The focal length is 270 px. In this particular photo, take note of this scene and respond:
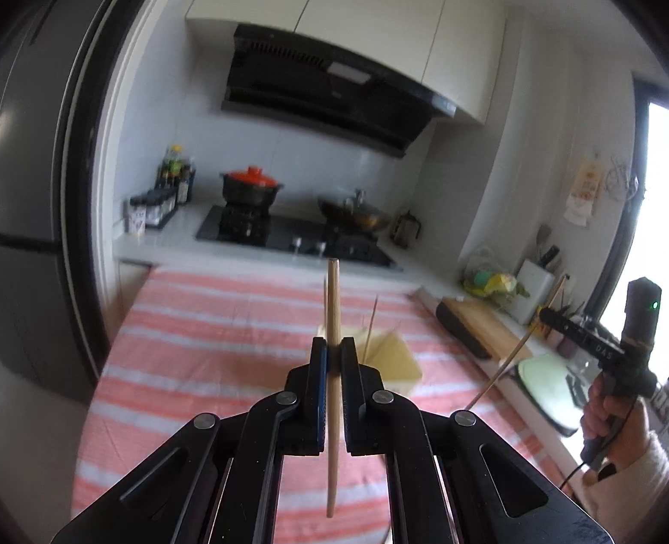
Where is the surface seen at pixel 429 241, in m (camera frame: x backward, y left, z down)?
(-1.253, -0.468, -0.152)

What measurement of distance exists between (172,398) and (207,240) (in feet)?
1.729

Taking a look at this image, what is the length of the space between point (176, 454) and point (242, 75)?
44.33 inches

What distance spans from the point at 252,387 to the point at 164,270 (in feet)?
1.404

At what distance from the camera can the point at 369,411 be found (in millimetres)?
71

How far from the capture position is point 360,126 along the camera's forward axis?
106.3 centimetres

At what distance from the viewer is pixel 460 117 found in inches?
38.35

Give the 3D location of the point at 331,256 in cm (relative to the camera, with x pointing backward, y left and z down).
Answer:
(-91.5, 1.2, -5.3)

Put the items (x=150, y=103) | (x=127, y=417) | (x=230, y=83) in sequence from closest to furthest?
(x=127, y=417), (x=150, y=103), (x=230, y=83)

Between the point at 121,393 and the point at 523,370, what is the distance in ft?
2.912

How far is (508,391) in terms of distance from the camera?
525 mm

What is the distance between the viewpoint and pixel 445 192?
3.831 ft

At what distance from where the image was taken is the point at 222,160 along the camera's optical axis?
105.2 cm

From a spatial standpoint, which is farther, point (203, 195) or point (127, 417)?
point (203, 195)

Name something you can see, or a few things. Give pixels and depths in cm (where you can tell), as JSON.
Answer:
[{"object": "upright wooden chopstick", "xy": [333, 302]}, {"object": "cream ribbed utensil holder", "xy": [402, 363], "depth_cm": 42.6}]

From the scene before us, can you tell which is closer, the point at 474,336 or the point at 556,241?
the point at 474,336

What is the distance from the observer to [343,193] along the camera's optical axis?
4.265ft

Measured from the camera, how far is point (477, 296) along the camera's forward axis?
992 mm
